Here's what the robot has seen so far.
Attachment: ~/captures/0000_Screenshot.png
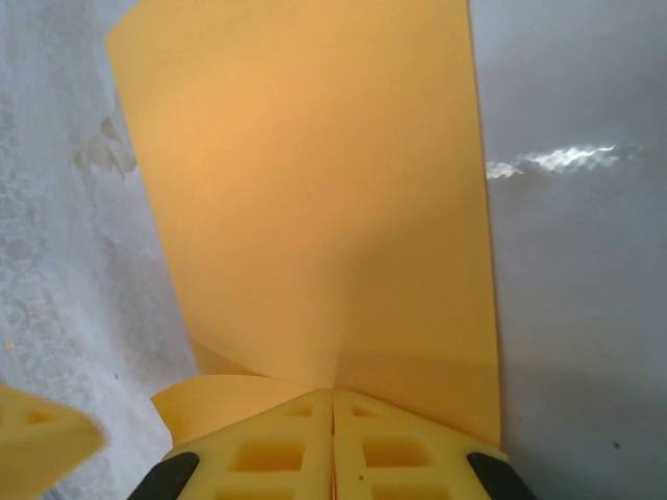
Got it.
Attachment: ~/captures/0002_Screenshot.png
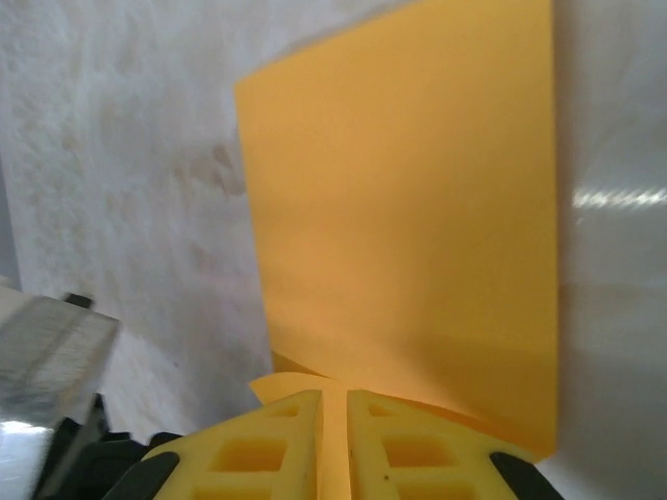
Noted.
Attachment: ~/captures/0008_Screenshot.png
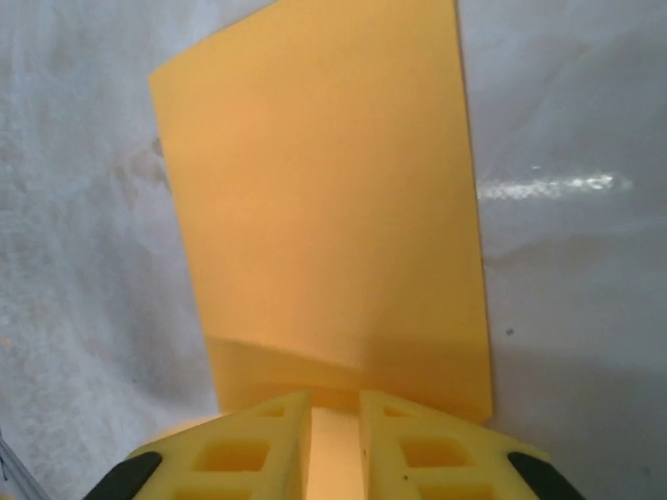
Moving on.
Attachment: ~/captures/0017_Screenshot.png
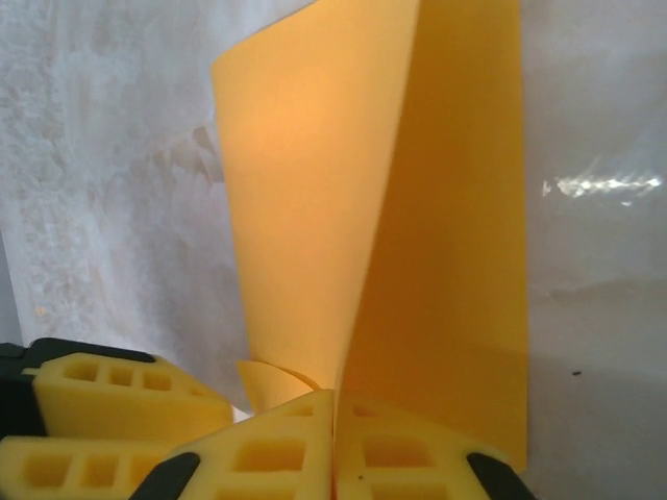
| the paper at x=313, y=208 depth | 4.2 inches |
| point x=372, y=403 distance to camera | 3.2 inches |
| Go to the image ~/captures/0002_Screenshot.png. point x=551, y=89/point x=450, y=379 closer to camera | Point x=551, y=89 |
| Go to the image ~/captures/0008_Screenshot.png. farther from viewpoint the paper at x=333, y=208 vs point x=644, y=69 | The paper at x=333, y=208 |
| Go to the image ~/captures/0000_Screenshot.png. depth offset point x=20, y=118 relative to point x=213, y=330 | 3.0 inches |
